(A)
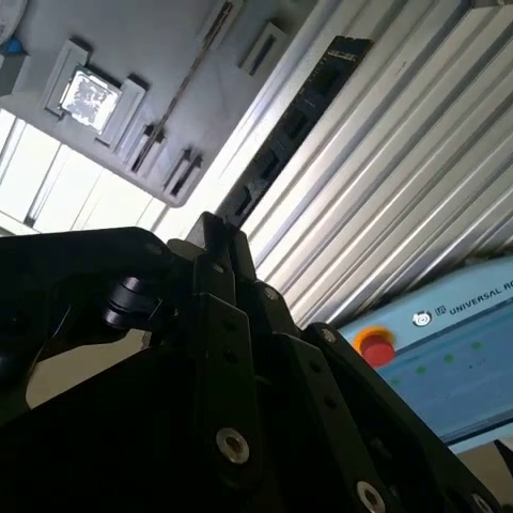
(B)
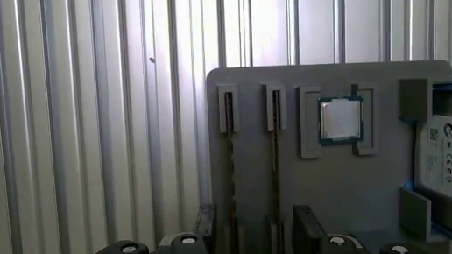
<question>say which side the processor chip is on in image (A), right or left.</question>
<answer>left</answer>
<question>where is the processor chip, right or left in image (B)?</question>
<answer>right</answer>
